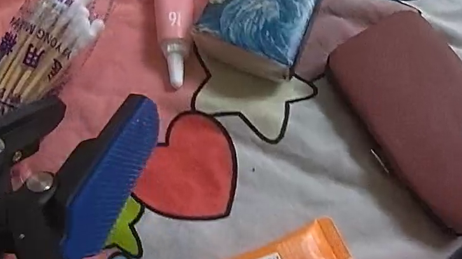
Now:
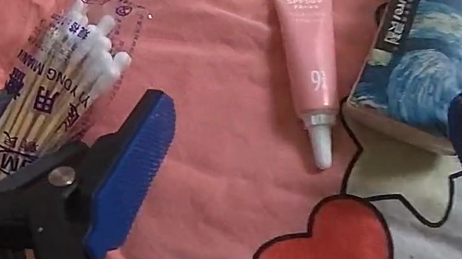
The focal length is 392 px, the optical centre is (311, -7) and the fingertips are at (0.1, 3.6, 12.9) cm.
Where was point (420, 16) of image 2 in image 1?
out of view
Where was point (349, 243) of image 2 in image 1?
[199, 153]
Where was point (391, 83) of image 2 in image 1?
[223, 15]
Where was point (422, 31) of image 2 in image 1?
out of view
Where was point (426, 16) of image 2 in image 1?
out of view
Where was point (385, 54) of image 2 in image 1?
out of view
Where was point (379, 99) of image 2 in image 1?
[213, 26]
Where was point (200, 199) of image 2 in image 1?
[86, 114]
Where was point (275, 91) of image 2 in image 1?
[148, 32]
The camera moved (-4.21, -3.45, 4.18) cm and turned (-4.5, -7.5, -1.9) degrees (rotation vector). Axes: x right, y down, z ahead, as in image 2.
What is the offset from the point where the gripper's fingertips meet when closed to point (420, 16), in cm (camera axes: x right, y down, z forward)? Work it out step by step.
Match in image 1: out of view, so can't triangulate
Depth by eye ≈ 13.9 cm
Right of the camera ≈ 4.0 cm
Down from the camera ≈ 0.9 cm
Offset = (right, down, depth) - fingertips = (4.0, 0.9, 13.9) - (0.1, 3.6, 12.9) = (3.9, -2.7, 1.0) cm
Between the fingers? no
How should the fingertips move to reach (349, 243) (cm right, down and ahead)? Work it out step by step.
Match in image 1: (199, 153)
Lens distortion: too large to triangulate
Depth by eye ≈ 11.5 cm
Right of the camera ≈ 1.3 cm
Down from the camera ≈ 8.7 cm
Offset = (right, down, depth) - fingertips = (1.3, 8.7, 11.5) - (0.1, 3.6, 12.9) = (1.2, 5.1, -1.4) cm
Between the fingers? no
